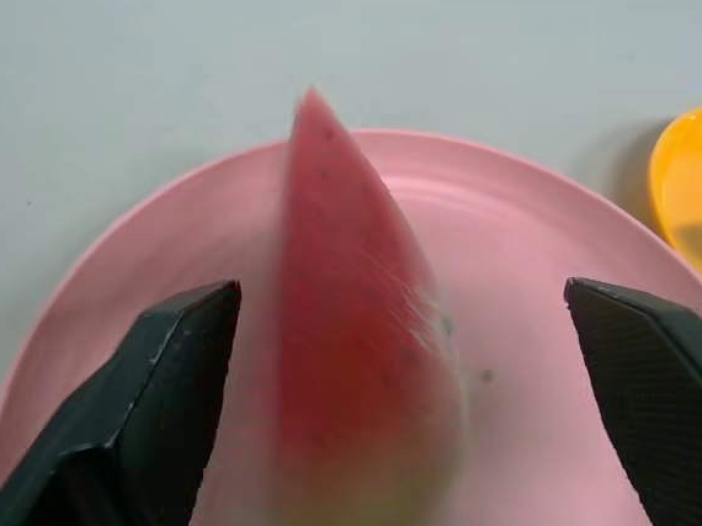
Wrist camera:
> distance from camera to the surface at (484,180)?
19.1 centimeters
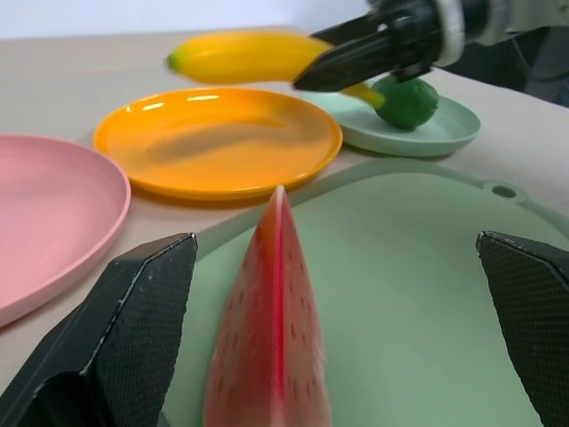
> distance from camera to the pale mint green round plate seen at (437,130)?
43.2 centimeters
